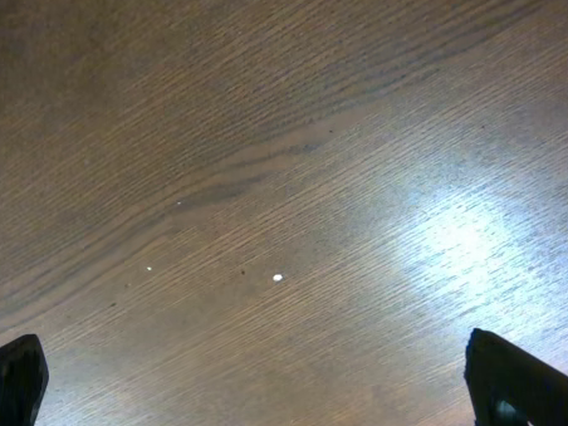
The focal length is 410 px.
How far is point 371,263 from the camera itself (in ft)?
0.863

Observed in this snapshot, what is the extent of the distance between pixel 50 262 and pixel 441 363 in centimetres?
26.7

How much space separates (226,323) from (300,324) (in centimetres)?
4.8

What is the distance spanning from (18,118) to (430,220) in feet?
0.807

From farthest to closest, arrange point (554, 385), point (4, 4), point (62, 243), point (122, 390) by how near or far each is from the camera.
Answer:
point (122, 390) → point (62, 243) → point (4, 4) → point (554, 385)

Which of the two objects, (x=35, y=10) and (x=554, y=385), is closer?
(x=554, y=385)

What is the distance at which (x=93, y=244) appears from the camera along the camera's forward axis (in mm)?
235

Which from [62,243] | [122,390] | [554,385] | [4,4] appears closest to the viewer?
[554,385]

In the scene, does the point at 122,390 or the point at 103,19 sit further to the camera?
the point at 122,390

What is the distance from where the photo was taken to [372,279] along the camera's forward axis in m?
0.267

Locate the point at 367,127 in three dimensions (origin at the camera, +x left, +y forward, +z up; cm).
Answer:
(-4.7, 23.7, 4.8)

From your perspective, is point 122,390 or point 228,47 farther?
point 122,390

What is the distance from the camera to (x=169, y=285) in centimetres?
25.0

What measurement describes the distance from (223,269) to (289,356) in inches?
3.08

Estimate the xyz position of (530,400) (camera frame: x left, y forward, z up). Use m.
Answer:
(-0.044, 0.077, -0.033)

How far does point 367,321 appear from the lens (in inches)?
10.85

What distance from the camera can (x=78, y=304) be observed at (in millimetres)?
245

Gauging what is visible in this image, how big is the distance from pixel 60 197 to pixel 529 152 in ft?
0.906

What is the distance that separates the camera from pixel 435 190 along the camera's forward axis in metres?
0.254

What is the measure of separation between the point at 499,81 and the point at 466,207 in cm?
7.4

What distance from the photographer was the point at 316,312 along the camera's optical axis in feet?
0.882

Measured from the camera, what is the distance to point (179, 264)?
0.807 ft

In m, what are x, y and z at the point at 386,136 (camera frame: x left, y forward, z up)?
(-0.058, 0.240, 0.044)
